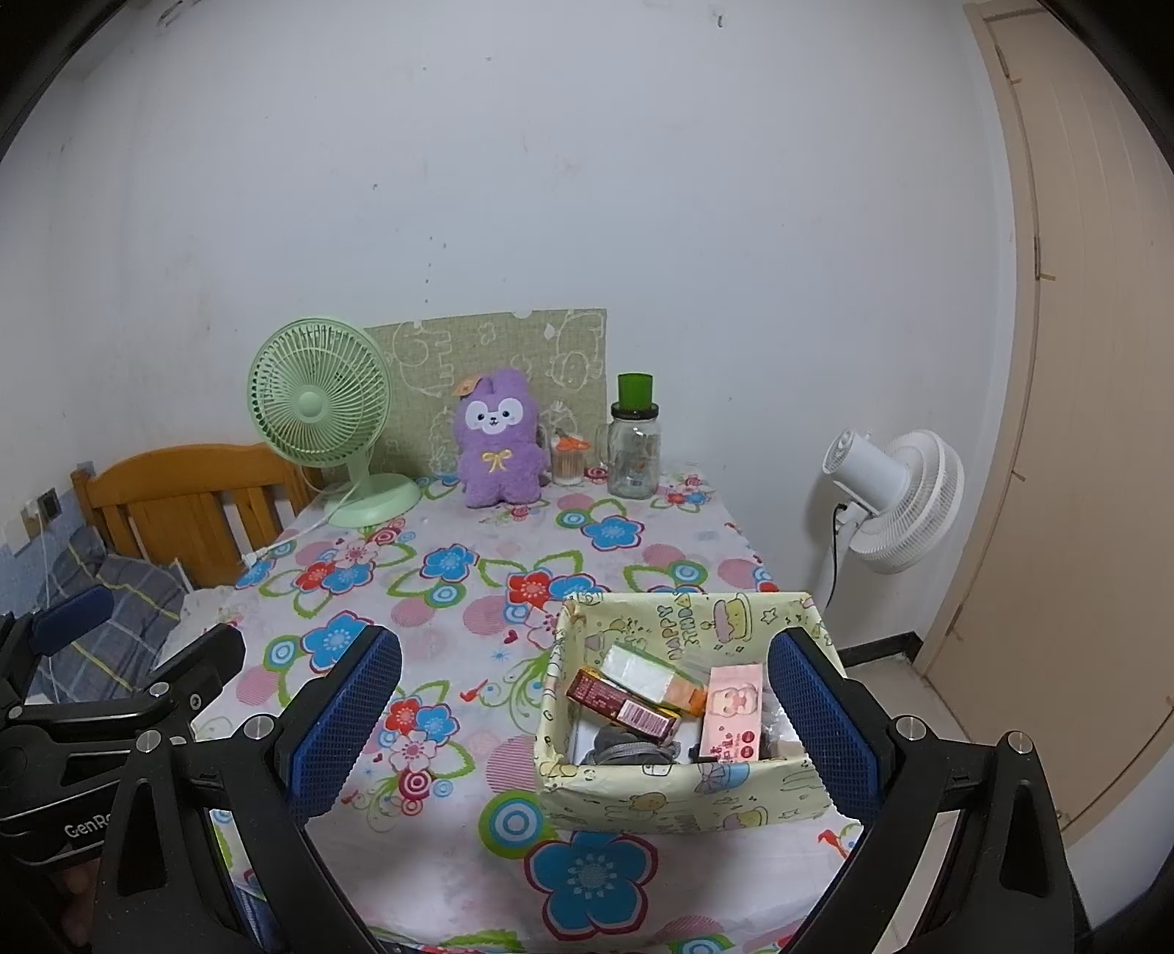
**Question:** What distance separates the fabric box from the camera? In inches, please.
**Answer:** 7.7 inches

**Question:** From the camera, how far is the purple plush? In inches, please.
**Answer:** 26.2 inches

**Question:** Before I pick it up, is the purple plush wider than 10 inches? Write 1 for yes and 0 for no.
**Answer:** 0

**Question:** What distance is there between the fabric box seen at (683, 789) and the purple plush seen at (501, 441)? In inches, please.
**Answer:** 21.9 inches

